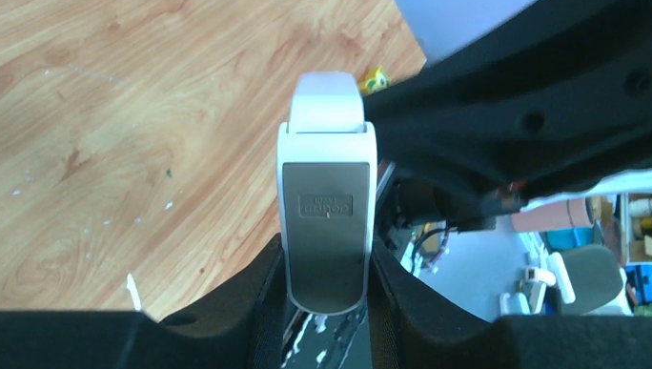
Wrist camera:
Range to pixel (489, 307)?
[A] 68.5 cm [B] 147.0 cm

A

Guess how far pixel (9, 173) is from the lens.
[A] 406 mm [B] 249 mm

B

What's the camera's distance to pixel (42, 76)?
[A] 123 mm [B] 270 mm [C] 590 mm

B

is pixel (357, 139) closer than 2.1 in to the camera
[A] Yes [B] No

B

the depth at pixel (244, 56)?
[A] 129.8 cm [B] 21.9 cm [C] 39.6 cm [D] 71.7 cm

C

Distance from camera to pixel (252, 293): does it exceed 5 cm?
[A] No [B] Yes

B

